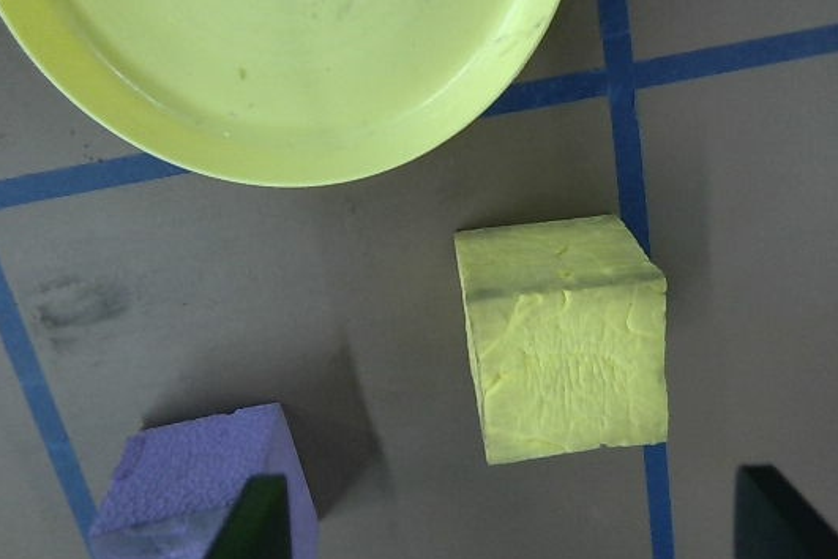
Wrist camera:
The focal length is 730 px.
### From the yellow plate near (281,10), in which camera directions and by how much does the yellow block near (565,294) lie? Left/right, up/down, forward/back please. I need it in cm. A rough figure will do.
9 cm to the right / 9 cm down / 2 cm back

### Is the yellow block near (565,294) to the left or right of the purple block near (180,476) in the image?
right

### On the screen, which way vertically is the purple block near (180,476) from the yellow plate near (281,10)? Up or down?
down

### In the robot's view, is the yellow block near (565,294) narrower than 10 cm?
yep

